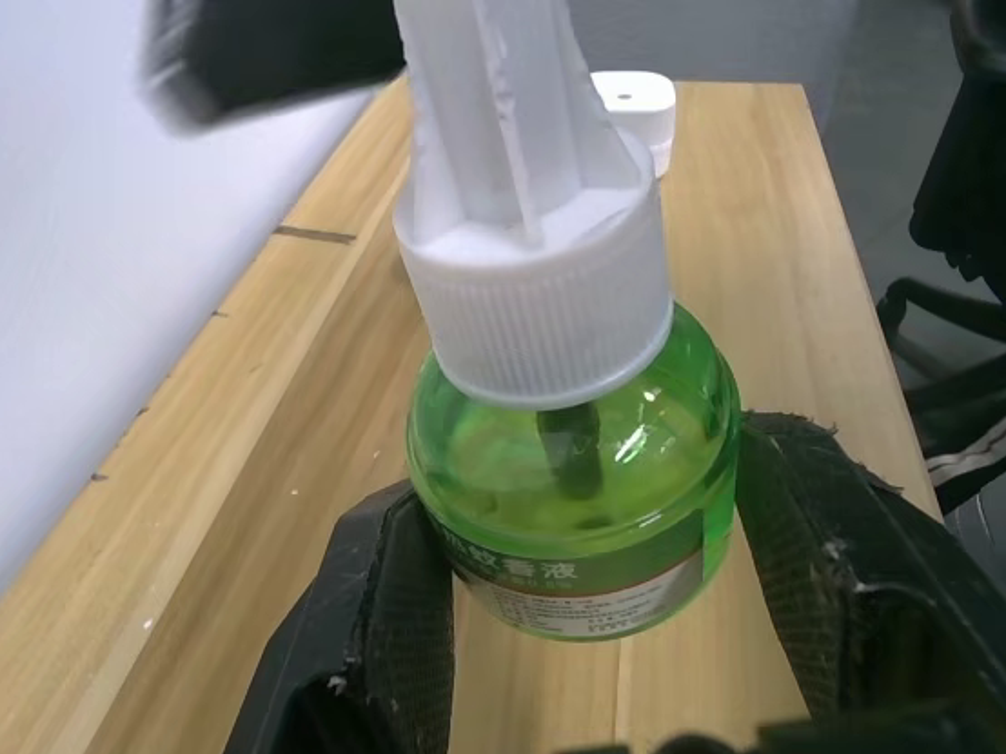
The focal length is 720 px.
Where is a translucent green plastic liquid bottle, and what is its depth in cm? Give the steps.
Position in the image: (629, 525)
Edges: (430, 515), (737, 454)
Apparent span = sqrt((737 - 430)^2 + (515 - 454)^2) = 313 px
Actual span: about 3.7 cm
Depth = focal length * actual span / apparent span = 720 * 3.7 / 313 = 8.5 cm
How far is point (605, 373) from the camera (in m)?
0.07
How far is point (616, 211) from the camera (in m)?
0.06
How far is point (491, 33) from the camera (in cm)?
5.6
